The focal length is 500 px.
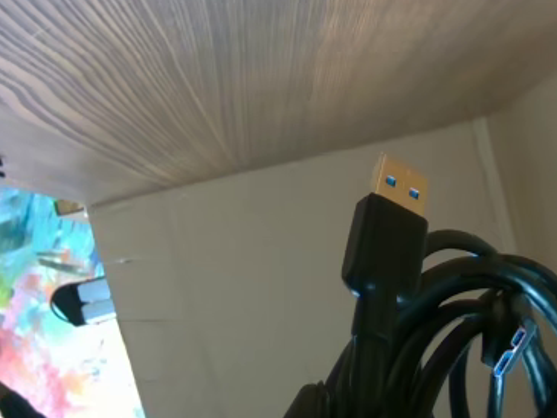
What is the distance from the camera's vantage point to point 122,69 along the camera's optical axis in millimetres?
412

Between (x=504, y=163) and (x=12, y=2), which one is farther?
(x=504, y=163)

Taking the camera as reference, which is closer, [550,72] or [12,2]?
[12,2]

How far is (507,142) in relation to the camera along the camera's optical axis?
90.1 centimetres

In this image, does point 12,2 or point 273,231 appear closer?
point 12,2

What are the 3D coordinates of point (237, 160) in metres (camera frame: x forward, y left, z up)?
(0.842, 0.065, 0.078)

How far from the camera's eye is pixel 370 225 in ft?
0.342

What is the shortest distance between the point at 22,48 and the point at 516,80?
0.636 m

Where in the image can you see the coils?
[534,342]

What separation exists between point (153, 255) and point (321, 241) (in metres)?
0.309

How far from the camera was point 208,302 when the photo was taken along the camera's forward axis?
3.081ft

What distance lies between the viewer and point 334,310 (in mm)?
941

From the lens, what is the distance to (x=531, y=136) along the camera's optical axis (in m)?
0.811

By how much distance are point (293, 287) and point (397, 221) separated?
85.0 centimetres

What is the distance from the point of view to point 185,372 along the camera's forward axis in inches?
36.61

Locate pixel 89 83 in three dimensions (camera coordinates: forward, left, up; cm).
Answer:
(42.6, 14.9, 10.0)

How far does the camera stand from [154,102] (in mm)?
498

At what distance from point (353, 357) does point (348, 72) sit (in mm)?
474
